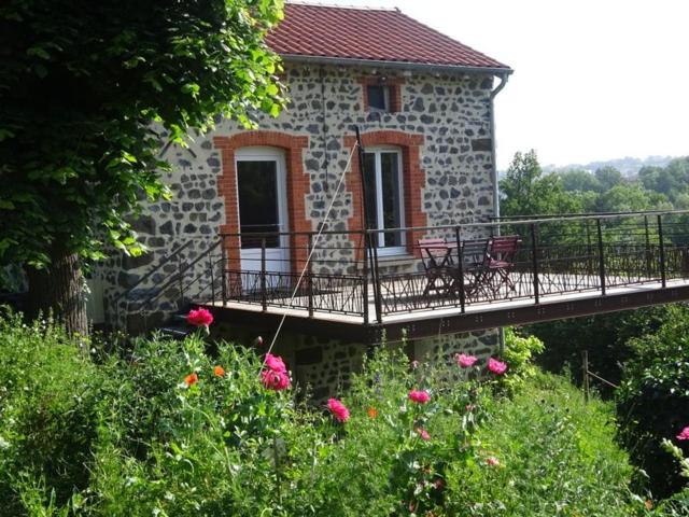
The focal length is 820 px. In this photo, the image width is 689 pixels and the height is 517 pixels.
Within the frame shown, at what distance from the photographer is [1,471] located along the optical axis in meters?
4.18

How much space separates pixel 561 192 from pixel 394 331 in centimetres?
2838

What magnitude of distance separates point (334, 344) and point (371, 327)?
3266 mm

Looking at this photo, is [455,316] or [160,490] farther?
[455,316]

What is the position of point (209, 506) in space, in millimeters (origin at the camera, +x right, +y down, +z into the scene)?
(-598, 1099, 3629)

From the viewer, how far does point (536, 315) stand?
10.4m

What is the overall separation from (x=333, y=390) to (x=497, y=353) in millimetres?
3458

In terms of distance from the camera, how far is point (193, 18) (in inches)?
298

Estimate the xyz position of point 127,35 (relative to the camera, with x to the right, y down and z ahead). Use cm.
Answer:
(-185, -190, 698)

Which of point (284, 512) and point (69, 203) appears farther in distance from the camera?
point (69, 203)

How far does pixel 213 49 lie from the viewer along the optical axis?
7.52 metres

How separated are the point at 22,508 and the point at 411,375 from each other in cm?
215

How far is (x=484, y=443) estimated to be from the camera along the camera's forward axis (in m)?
3.87

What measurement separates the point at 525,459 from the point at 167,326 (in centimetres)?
818

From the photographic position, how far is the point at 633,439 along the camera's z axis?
21.6 feet

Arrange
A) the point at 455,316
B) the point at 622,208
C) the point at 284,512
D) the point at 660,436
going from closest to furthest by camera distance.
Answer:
1. the point at 284,512
2. the point at 660,436
3. the point at 455,316
4. the point at 622,208

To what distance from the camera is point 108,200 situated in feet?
24.8

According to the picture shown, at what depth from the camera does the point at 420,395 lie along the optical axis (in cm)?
387

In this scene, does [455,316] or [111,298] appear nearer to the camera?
[455,316]

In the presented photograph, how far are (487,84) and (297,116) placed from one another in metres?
3.81

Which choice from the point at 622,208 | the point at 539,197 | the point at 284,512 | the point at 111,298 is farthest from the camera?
the point at 622,208

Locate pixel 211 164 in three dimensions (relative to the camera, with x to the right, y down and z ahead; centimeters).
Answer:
(-190, -134, 1170)

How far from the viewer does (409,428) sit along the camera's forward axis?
152 inches
